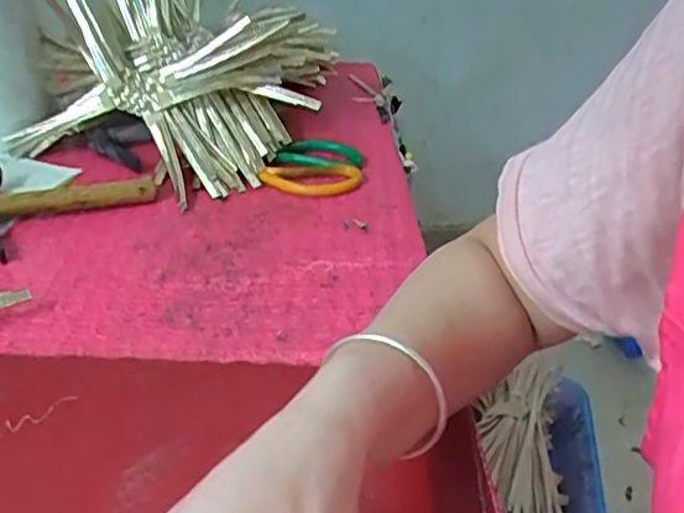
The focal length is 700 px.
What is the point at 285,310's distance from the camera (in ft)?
1.684

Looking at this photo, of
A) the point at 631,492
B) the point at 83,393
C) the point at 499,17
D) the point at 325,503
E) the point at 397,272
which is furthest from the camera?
the point at 499,17

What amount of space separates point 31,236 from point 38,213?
0.030m

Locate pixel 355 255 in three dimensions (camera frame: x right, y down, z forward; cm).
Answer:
(1.1, -0.1, 56.8)

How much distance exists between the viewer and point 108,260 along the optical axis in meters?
0.563

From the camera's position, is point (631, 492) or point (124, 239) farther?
point (631, 492)

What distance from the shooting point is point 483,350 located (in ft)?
1.150

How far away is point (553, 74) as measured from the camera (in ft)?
5.842

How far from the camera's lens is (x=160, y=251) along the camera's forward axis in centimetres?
56.3

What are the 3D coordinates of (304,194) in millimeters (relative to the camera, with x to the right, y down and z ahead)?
(-35, -58, 655)

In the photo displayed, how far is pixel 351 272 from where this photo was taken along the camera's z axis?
0.552 metres

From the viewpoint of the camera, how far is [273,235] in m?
0.595

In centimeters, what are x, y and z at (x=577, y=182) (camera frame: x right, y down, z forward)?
(10.3, -3.3, 30.8)

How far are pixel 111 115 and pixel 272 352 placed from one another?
0.356m

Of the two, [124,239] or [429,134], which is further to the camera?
[429,134]

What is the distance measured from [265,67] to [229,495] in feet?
1.842

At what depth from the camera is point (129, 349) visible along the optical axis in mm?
463

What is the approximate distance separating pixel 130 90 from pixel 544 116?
53.84 inches

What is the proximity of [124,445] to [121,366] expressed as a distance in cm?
6.9

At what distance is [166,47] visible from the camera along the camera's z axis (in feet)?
2.216

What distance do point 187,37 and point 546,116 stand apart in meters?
1.317

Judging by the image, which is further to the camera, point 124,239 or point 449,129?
point 449,129

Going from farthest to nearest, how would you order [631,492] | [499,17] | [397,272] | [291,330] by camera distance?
[499,17] > [631,492] > [397,272] > [291,330]
